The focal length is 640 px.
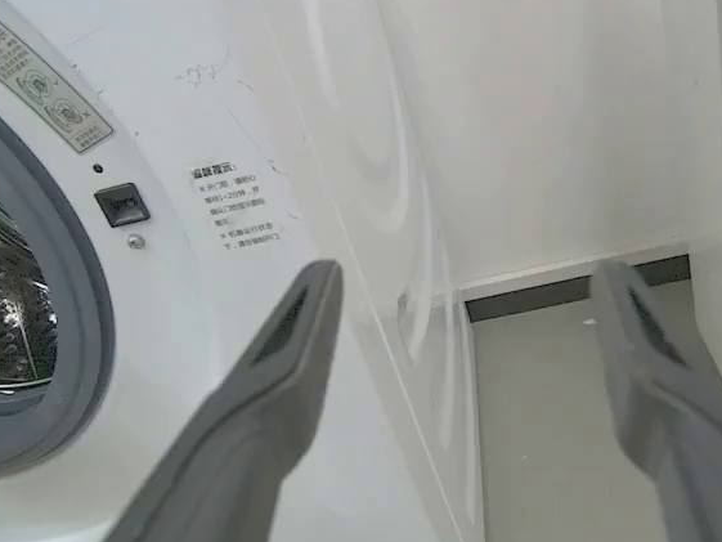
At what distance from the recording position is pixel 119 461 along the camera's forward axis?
47.1 centimetres

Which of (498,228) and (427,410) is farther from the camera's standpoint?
(498,228)

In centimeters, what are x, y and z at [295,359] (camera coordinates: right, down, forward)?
(-0.9, 1.2, 8.9)

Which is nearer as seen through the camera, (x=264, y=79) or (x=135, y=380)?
(x=264, y=79)

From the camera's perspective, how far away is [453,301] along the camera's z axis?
0.846 m

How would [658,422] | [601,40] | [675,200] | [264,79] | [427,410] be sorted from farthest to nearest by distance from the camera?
[675,200] > [601,40] > [427,410] > [264,79] > [658,422]

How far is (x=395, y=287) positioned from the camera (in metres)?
0.498

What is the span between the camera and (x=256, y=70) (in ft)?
1.007

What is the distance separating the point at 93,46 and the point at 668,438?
0.297 metres

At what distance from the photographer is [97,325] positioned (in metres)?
0.406

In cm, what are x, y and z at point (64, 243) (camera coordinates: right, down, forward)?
(-16.3, -1.6, 37.8)

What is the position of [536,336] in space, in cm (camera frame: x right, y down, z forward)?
(26.1, 9.8, 91.5)

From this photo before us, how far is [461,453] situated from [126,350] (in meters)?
0.333

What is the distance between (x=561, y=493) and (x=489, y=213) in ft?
1.288

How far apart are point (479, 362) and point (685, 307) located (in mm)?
301

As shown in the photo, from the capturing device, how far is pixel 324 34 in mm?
449

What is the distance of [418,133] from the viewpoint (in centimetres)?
84.0

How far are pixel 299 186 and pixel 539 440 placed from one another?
0.542 meters

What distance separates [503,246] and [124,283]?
628 mm

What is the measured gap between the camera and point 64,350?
415 mm

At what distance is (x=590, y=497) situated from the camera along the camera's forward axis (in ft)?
2.150

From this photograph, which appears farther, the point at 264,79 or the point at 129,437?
the point at 129,437

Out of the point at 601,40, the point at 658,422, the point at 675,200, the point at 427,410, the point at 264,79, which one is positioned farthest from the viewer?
the point at 675,200
